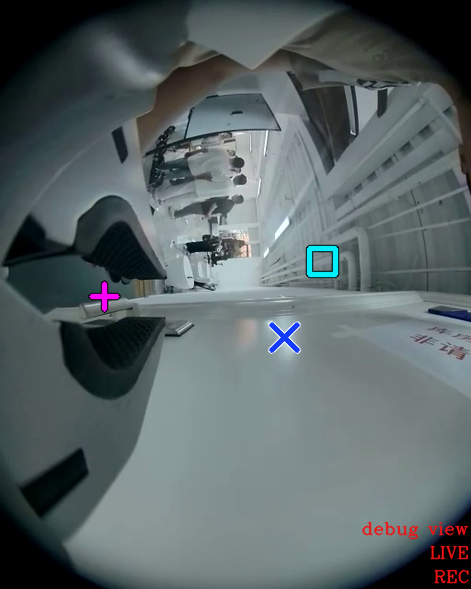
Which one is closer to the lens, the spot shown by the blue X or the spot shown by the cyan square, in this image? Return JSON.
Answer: {"result": "spot shown by the blue X"}
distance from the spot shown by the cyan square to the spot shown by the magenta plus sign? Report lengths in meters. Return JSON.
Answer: {"result_m": 2.34}
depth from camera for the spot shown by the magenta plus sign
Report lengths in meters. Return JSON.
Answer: {"result_m": 1.04}
